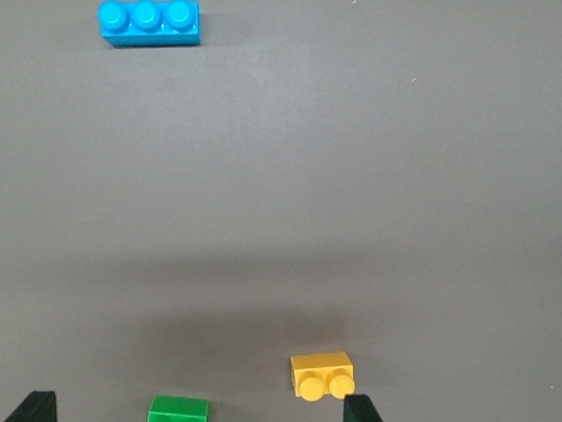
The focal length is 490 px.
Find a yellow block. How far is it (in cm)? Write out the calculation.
Pixel: (323, 373)
Endpoints: (292, 379), (353, 374)
Size in the image = sqrt((353 - 292)**2 + (379 - 374)**2) = 61 px
Actual size ~ 6.4 cm
Distance from the camera = focal length * actual size / size in the image = 490 * 6.4 / 61 = 51.4 cm
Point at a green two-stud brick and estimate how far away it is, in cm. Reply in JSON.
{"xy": [178, 421], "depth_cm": 51.3}
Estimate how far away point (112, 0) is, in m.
0.458
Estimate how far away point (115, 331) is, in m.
0.543
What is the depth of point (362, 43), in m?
0.502
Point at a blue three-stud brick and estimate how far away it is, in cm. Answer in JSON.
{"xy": [149, 23], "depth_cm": 46.0}
